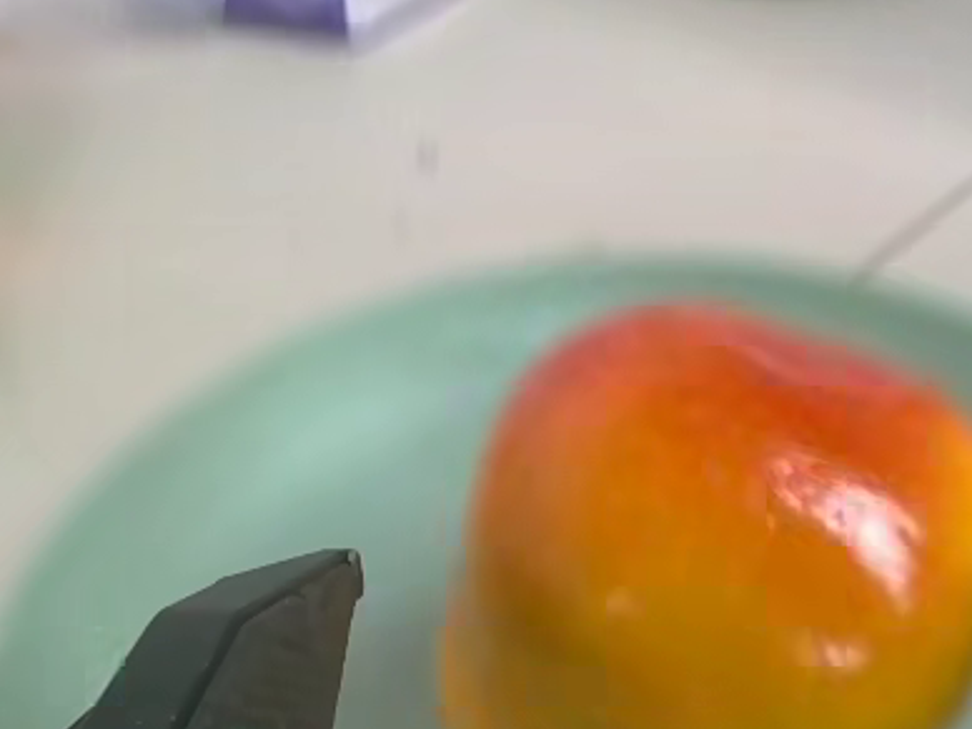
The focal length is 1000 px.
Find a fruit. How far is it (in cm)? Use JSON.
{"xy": [717, 594], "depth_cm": 9.0}
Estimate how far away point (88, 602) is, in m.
0.15
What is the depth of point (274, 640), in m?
0.08
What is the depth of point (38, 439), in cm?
19.3
